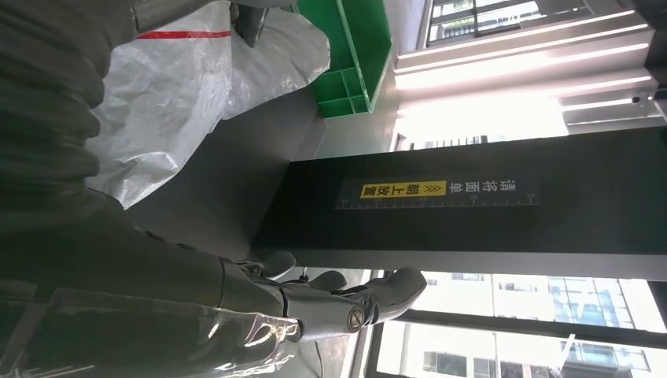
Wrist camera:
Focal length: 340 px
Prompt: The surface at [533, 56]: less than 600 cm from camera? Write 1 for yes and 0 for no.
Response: 1

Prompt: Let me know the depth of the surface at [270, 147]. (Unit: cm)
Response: 39.0 cm.

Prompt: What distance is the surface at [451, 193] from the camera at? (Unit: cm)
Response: 32.6 cm.

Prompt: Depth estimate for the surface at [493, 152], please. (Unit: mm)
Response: 344 mm.

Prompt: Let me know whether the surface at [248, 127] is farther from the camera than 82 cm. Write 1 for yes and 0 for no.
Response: 0

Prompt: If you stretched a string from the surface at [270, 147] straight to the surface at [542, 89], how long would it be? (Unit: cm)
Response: 267.9 cm.

